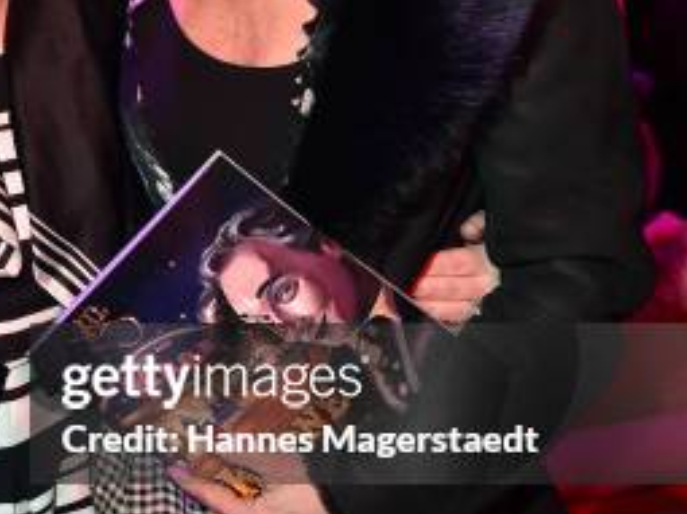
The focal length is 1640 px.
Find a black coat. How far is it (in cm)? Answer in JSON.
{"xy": [394, 173], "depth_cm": 96.3}
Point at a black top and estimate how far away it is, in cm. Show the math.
Pixel: (208, 100)
Edges: (133, 28), (286, 170)
Size in pixels = sqrt((286 - 133)^2 + (170 - 28)^2) = 209 px
Actual size: about 14.1 cm
Distance = focal length * actual size / size in pixels = 1640 * 14.1 / 209 = 110.6 cm
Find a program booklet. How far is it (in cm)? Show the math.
Pixel: (233, 340)
Edges: (33, 351), (443, 329)
Size in pixels = sqrt((443 - 33)^2 + (351 - 329)^2) = 411 px
Actual size: about 23.9 cm
Distance = focal length * actual size / size in pixels = 1640 * 23.9 / 411 = 95.4 cm
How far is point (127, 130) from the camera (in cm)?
113.3
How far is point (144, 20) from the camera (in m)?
1.175
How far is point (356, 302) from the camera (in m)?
0.930
